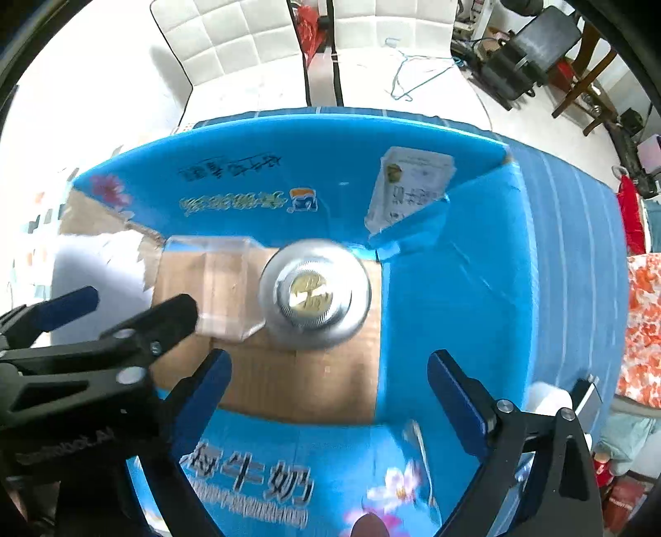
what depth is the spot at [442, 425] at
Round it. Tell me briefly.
12 cm.
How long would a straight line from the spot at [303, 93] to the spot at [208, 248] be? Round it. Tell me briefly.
Looks like 57 cm.
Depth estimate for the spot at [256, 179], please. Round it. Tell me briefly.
Roughly 14 cm.
